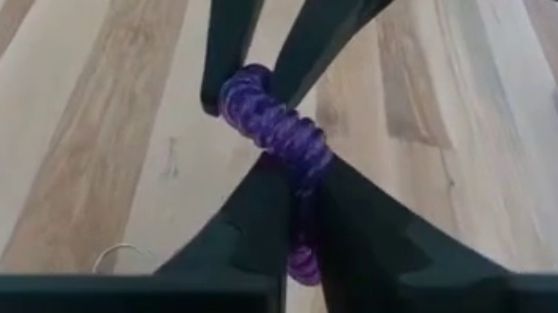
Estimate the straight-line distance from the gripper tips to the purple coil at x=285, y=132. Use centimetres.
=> around 1.0 centimetres
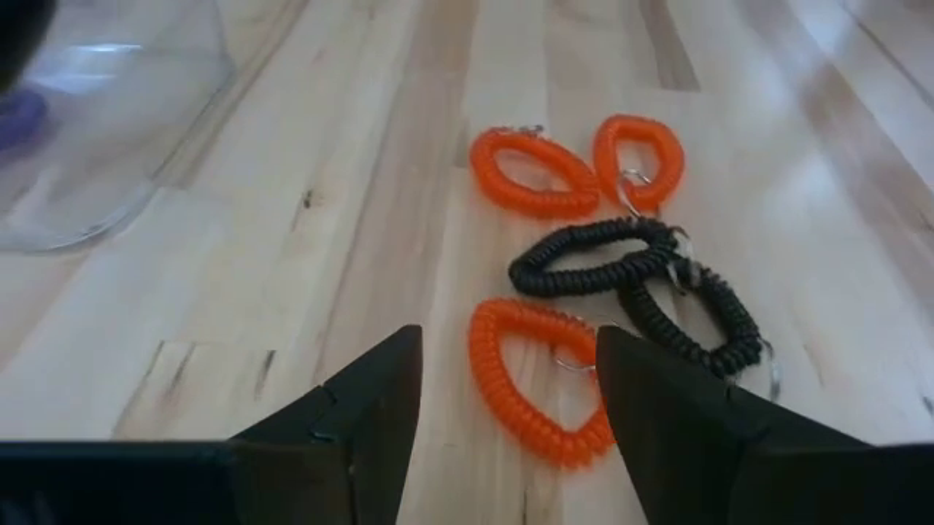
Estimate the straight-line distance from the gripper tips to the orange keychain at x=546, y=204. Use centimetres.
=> around 10.3 centimetres
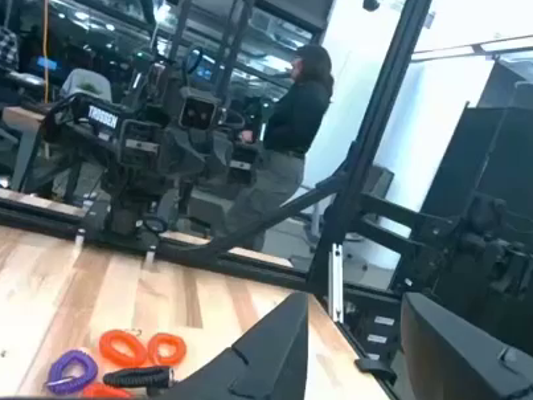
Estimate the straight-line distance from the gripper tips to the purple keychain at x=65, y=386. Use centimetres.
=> around 37.1 centimetres
